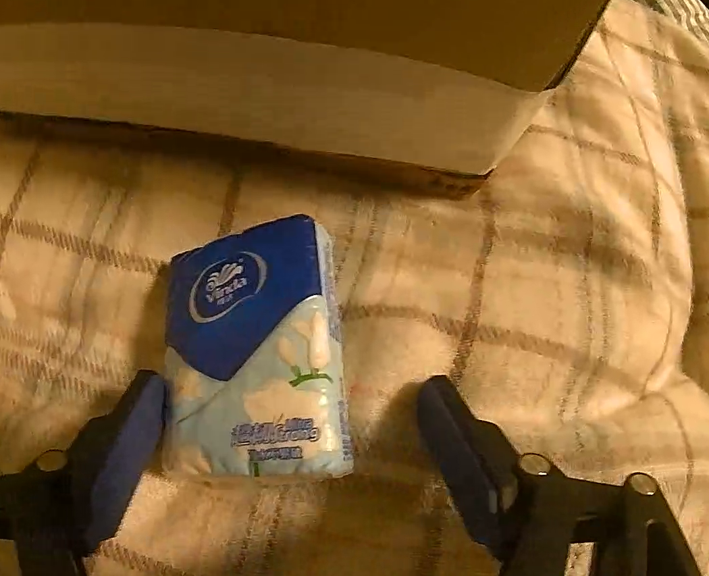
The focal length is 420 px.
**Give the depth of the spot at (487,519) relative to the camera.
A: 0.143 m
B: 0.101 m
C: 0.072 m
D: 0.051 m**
C

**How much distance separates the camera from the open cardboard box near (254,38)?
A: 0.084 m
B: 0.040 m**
A

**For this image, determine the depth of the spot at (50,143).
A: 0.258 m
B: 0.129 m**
B

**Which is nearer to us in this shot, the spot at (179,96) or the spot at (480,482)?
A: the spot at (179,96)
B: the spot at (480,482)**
B

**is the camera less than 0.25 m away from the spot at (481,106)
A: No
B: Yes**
B

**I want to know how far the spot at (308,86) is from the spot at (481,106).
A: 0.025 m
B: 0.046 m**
B

